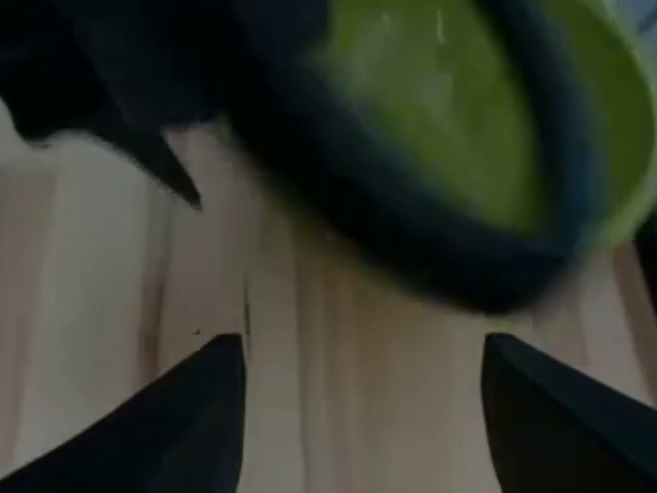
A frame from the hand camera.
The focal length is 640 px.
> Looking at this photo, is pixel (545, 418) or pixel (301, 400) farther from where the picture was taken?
pixel (301, 400)
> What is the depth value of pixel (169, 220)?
304 mm
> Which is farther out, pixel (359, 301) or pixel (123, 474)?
pixel (359, 301)
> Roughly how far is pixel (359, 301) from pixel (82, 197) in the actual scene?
141 mm
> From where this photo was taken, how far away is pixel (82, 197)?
302 mm
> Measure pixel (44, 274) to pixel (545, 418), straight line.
250 mm
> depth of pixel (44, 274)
280 mm
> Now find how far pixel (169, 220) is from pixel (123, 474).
252 mm
